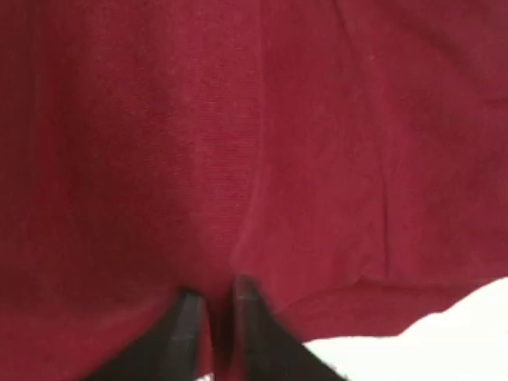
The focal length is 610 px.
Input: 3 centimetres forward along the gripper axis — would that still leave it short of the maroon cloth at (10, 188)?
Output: Yes.
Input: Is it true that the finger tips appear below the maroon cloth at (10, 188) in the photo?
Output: Yes.
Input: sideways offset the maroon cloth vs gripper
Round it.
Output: Left: 7 centimetres.
